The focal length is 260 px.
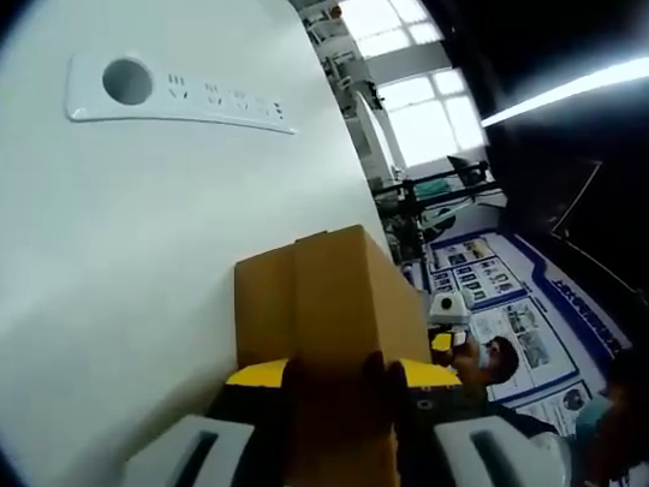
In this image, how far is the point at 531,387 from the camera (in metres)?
1.333

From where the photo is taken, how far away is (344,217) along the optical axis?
1.763 feet

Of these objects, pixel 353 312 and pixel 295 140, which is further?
pixel 295 140

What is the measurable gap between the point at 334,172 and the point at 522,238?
4.732 meters

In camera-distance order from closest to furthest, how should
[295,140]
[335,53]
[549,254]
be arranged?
[295,140], [549,254], [335,53]

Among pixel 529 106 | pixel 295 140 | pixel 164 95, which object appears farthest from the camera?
pixel 529 106

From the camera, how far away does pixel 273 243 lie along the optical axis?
0.893ft

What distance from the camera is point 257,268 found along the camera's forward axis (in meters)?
0.177

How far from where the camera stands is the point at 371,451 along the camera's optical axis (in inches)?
3.69

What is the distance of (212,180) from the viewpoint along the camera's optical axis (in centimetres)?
20.5

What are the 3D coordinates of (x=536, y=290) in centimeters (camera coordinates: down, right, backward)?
(56.9, 269.0, -233.2)

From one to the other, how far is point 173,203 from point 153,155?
0.041m

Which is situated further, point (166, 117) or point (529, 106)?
point (529, 106)

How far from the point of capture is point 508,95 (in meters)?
2.723

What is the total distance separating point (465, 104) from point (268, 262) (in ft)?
18.431

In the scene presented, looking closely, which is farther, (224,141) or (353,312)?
(224,141)

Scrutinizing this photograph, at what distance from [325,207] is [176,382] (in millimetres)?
370

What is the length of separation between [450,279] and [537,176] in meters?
3.248

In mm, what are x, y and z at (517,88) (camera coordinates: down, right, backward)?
(-2392, 2836, -2408)

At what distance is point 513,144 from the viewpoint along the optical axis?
10.568 feet

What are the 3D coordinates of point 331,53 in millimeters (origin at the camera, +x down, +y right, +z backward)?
(-3659, 73, -3857)

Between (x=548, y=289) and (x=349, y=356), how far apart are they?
353.4 centimetres

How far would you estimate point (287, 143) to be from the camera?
37.0 cm
